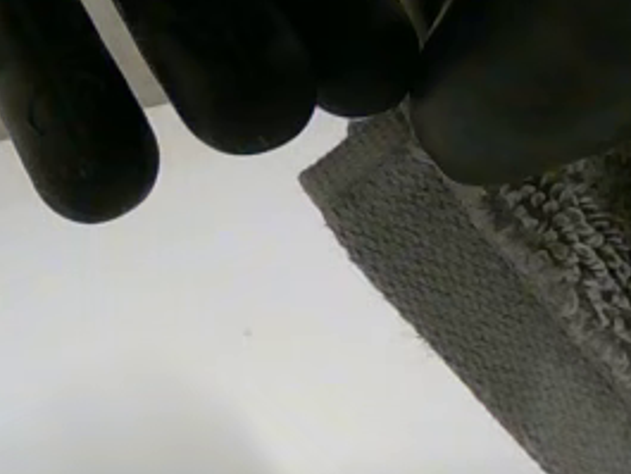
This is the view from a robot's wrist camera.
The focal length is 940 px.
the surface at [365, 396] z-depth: 28.4 cm.
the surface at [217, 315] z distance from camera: 35.1 cm.
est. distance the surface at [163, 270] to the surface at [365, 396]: 14.2 cm.
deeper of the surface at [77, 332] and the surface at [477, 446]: The surface at [77, 332].
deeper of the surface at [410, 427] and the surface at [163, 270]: The surface at [163, 270].
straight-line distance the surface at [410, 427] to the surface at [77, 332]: 14.9 cm.
